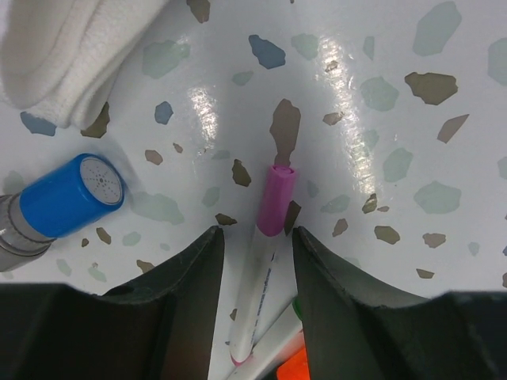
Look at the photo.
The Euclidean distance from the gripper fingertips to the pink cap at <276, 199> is 2.2 cm.
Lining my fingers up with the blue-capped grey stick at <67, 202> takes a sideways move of 7.4 cm to the left.
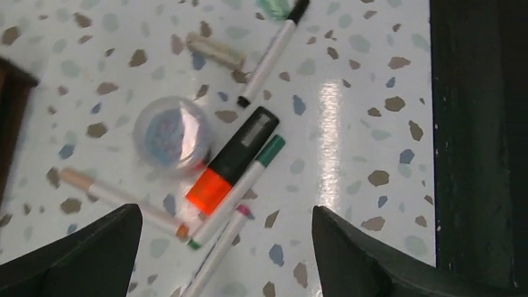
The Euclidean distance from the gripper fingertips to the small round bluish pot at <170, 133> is 14.5 cm.
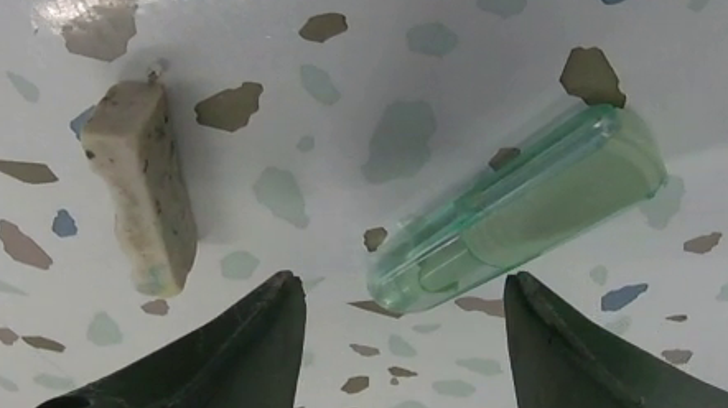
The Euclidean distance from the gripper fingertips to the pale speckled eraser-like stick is 6.2 cm.
